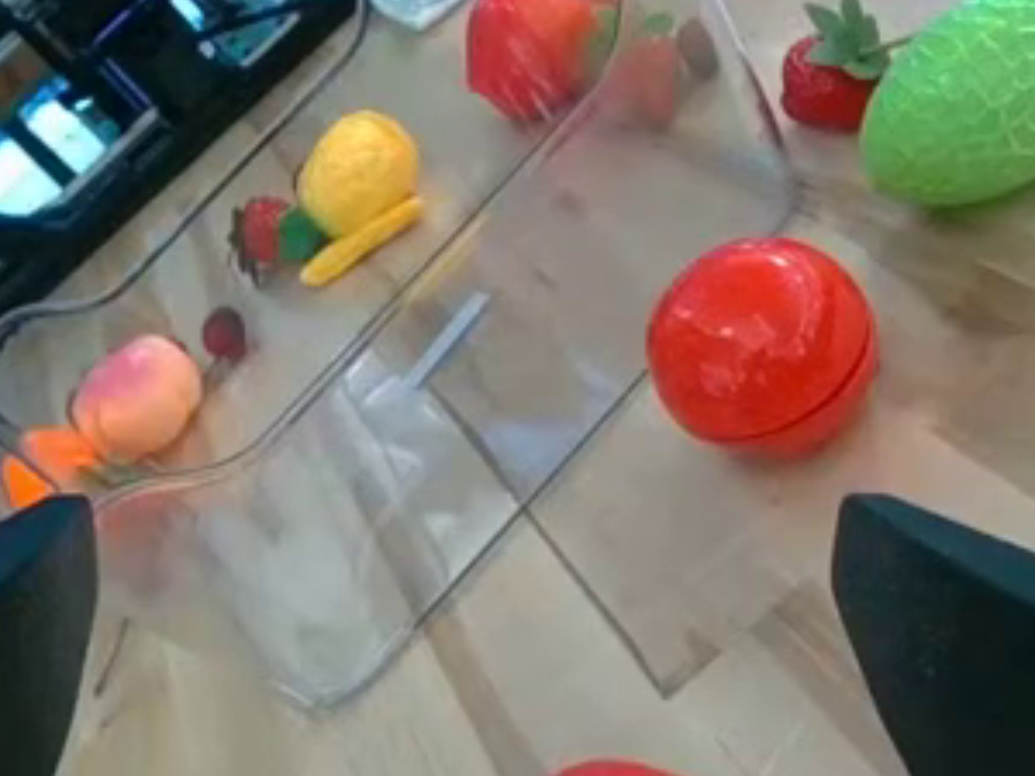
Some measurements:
If someone said the red strawberry at (836, 60) is to the right of the green fruit at (1005, 84) in this photo, would they be wrong? Answer: Yes
If the green fruit at (1005, 84) is tapped gently on its left side as the camera sees it, so it shifts a bit, are the red ball and the green fruit at (1005, 84) further apart or closer together afterwards? Answer: Further apart
In image coordinates where y increases downward, which object has the smaller y value: the red strawberry at (836, 60) or the red ball? Answer: The red strawberry
To drag a selection box from the center of the red ball to the center of the red strawberry at (836, 60) in top-origin pixel coordinates, would the y displacement be negative or positive? Answer: Negative
